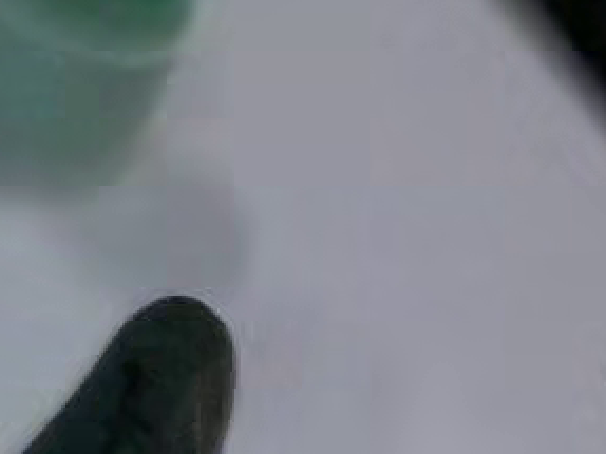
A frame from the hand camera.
**Is the mug at pixel (74, 32) less than 20 cm out from the lens? (yes/no)**
No.

**the depth at the surface at (74, 258)?**
34.8 cm.

**What is the direct line distance between the surface at (74, 258) and the mug at pixel (74, 32)?**
8.9 cm.

**Give the 3D distance separating the surface at (201, 385) and the surface at (271, 207).**
33.0 cm.

**Estimate depth: the surface at (142, 176).**
39.1 cm.

**What is the depth value of the surface at (28, 281)?**
33.3 cm.

**Compute the depth of the surface at (47, 79) in camera coordinates.**
30.7 cm.

